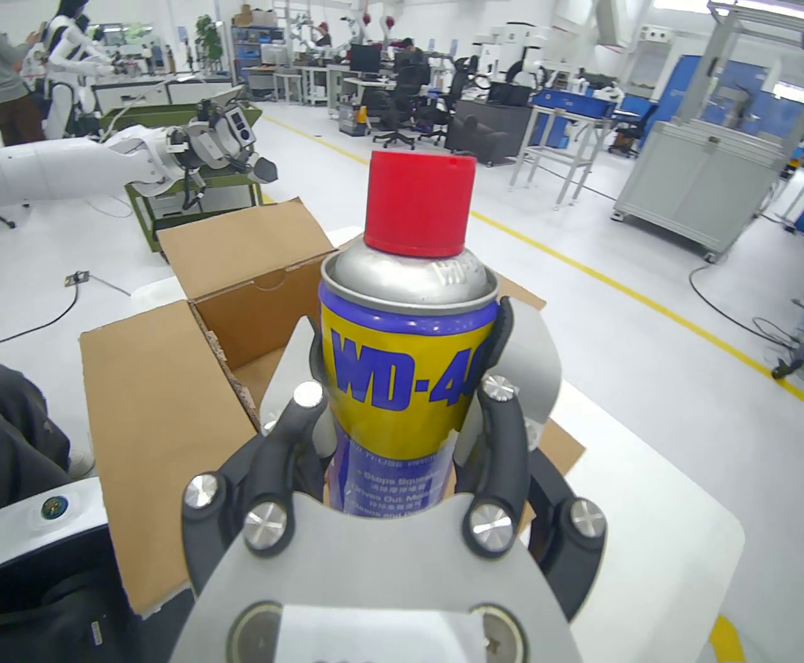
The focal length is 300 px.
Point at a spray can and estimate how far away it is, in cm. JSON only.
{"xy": [409, 304], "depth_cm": 8.2}
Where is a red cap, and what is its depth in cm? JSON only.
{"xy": [419, 196], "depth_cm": 8.2}
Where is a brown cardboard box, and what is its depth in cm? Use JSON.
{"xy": [168, 417], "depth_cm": 26.3}
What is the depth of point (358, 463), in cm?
10.8
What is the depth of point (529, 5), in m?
4.148
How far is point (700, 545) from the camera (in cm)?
33.6
